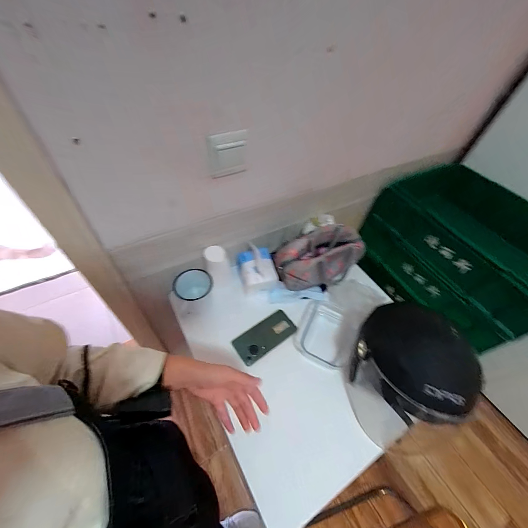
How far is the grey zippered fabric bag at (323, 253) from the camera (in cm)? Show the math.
Opposite edges: (279, 278), (362, 239)
Real size across the view ≈ 26.2 cm
Apparent size = sqrt((362 - 279)^2 + (278 - 239)^2) = 92 px
Focal length ≈ 250 px
Distance from the camera = focal length * real size / apparent size = 250 * 26.2 / 92 = 71.2 cm
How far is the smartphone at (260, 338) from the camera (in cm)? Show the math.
Opposite edges: (238, 355), (289, 319)
Real size across the view ≈ 16.6 cm
Apparent size = sqrt((289 - 238)^2 + (355 - 319)^2) = 62 px
Distance from the camera = focal length * real size / apparent size = 250 * 16.6 / 62 = 66.9 cm
